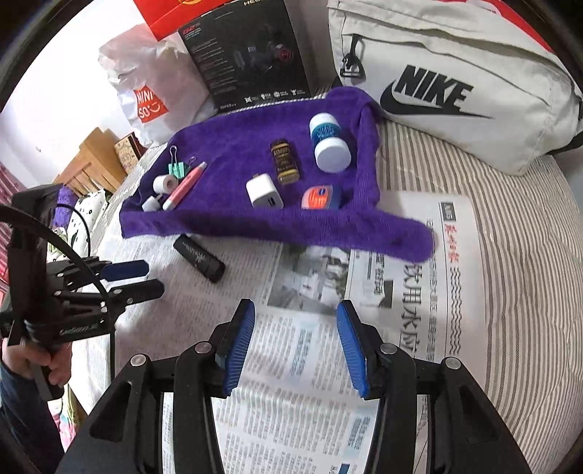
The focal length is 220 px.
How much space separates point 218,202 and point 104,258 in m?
0.248

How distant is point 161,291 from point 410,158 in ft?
0.967

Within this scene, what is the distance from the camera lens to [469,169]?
192 mm

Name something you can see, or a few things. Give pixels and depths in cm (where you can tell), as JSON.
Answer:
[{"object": "purple towel", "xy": [233, 219], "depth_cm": 19.1}, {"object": "white Nike bag", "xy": [456, 80]}, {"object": "black tube", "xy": [199, 257], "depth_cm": 20.5}]

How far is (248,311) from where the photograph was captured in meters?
0.107

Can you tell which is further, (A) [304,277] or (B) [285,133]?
(B) [285,133]

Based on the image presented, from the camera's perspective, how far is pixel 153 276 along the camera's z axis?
0.227 metres

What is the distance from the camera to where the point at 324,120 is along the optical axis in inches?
8.73

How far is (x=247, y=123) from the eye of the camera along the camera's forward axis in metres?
0.308

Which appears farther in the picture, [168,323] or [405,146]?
[405,146]

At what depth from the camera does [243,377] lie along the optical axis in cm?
14.5

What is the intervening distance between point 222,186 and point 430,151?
0.260m

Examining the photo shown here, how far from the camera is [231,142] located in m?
0.315

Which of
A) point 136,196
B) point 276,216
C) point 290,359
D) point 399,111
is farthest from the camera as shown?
point 136,196

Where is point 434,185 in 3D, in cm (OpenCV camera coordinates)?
(14.2, -6.5, 19.2)

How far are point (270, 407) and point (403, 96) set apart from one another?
33.8 cm

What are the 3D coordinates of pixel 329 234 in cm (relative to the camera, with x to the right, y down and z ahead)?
(2.6, -1.1, 17.4)

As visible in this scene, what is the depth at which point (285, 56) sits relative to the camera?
27.6 cm
